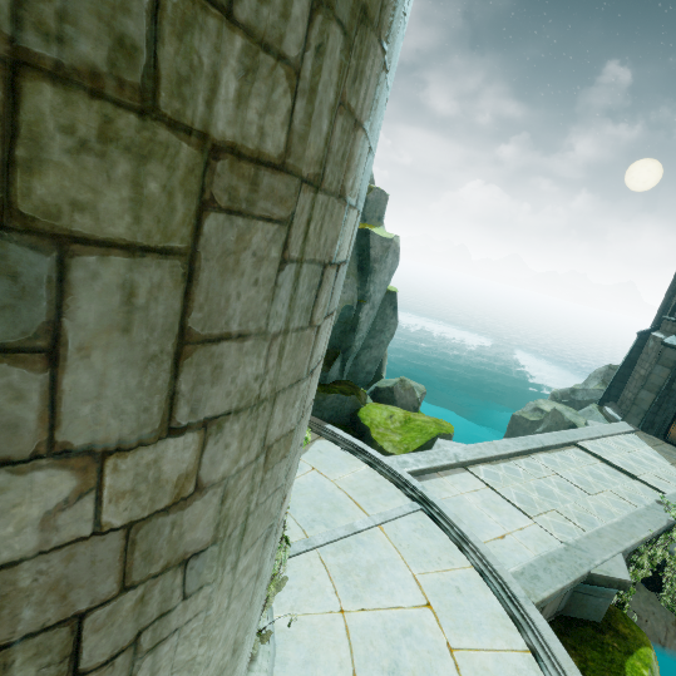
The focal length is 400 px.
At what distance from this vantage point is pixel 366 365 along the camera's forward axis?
50.2 ft

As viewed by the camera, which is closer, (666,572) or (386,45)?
(386,45)

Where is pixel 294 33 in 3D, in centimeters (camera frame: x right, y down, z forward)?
(-16, -112, 151)

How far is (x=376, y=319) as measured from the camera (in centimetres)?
1486

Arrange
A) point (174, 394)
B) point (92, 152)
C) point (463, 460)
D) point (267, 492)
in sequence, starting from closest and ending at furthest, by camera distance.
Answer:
point (92, 152) → point (174, 394) → point (267, 492) → point (463, 460)

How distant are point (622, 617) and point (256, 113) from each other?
37.1ft

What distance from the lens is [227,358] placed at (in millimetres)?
1787

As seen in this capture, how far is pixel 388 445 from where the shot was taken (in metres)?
11.6

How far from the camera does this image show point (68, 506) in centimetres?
145

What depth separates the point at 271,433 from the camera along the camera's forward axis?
241cm

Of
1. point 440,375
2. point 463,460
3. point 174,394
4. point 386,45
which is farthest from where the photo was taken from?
point 440,375

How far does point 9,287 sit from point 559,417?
20.8 m

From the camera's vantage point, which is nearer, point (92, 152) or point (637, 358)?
point (92, 152)

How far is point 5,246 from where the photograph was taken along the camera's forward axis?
1.09m

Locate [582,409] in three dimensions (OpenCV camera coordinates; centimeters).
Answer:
(1334, 393, 2168)

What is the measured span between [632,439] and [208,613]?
18620 millimetres

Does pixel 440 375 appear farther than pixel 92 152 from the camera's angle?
Yes

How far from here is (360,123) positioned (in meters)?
2.18

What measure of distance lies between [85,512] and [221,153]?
1417mm

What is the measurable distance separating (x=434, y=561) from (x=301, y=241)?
683 centimetres

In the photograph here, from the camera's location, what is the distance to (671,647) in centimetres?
1255

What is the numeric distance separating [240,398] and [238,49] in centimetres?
139

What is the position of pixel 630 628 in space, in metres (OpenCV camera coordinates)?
(5.92, 5.90, 7.92)
